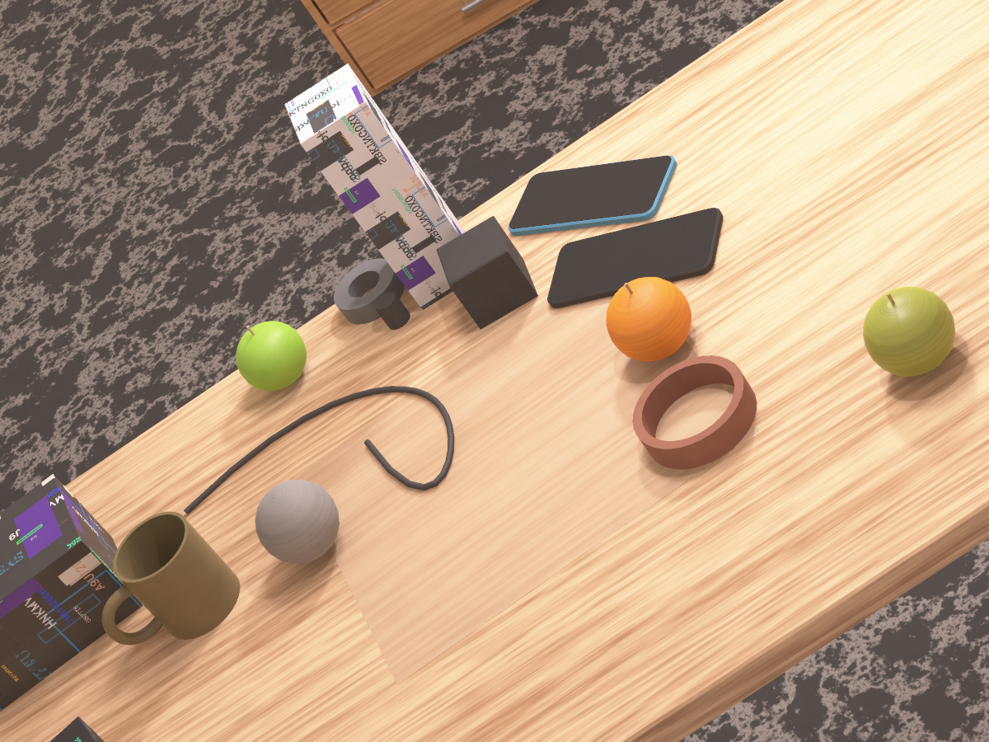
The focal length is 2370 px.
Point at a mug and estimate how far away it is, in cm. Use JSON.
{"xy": [171, 580], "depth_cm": 186.4}
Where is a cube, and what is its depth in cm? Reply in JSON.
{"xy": [486, 272], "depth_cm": 196.3}
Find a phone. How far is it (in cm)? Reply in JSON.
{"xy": [635, 256], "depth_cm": 194.6}
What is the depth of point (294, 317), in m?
3.666
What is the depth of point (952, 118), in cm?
188.1
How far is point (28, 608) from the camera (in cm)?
192.7
